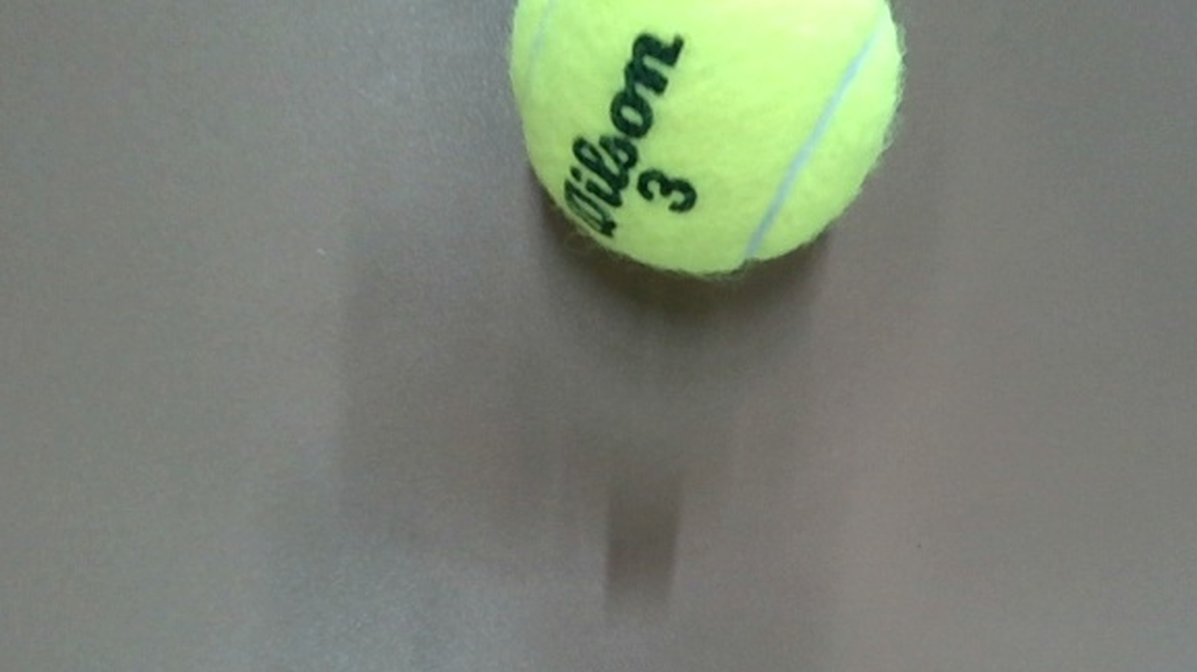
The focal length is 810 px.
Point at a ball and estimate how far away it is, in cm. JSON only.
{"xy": [706, 92], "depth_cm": 11.8}
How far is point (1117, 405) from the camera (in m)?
0.205
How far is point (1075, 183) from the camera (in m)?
0.194
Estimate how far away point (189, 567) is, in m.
0.173
